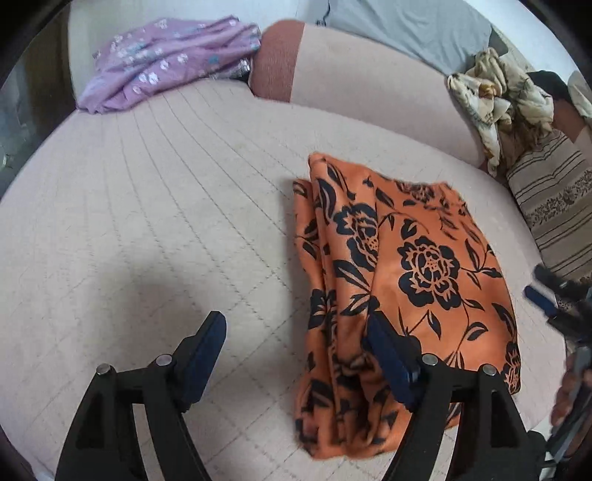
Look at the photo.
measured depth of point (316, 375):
0.12 m
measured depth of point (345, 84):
0.42 m
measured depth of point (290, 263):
0.19 m
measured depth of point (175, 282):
0.16 m
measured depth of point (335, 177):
0.17 m
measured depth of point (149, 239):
0.17 m
